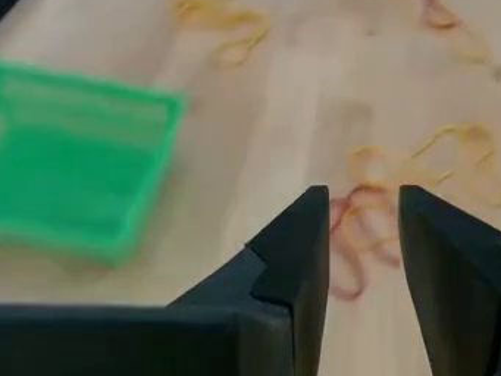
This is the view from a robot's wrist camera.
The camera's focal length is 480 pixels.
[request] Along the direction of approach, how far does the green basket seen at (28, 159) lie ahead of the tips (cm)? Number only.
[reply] 21.7
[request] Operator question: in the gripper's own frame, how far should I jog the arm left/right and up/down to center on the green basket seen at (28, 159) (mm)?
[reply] left by 222 and down by 79
